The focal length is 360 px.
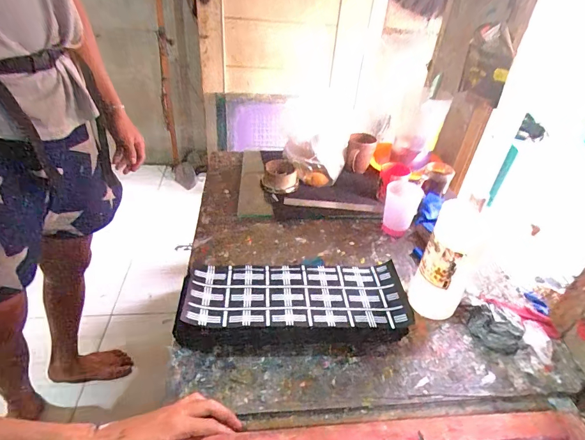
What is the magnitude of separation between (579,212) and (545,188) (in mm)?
234

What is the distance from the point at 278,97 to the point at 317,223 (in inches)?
53.62

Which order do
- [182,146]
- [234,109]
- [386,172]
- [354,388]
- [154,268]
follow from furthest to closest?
[182,146] → [234,109] → [154,268] → [386,172] → [354,388]

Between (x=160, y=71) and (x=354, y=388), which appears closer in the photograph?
(x=354, y=388)

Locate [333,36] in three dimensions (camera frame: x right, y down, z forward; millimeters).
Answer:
(215, -972, 1888)

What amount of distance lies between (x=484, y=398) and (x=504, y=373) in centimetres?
6.5

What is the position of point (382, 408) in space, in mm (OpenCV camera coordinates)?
(126, 263, 495)

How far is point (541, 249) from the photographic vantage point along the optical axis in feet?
5.387

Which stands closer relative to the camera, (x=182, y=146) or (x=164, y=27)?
(x=164, y=27)

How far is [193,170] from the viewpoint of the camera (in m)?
2.246

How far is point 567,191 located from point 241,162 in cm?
200.7

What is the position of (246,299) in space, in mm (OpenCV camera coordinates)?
(-71, 124, 555)

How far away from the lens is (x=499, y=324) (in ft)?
1.936

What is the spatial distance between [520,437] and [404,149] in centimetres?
78.4

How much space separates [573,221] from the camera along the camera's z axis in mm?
2068

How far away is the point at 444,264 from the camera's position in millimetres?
555

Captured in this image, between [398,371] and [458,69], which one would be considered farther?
[458,69]

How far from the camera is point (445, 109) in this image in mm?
957

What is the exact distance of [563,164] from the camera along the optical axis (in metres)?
1.998

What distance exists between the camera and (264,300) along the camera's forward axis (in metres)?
0.558

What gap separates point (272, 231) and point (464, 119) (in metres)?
0.606

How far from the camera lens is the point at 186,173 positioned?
2.268m

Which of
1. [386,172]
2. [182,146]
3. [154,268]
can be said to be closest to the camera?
[386,172]
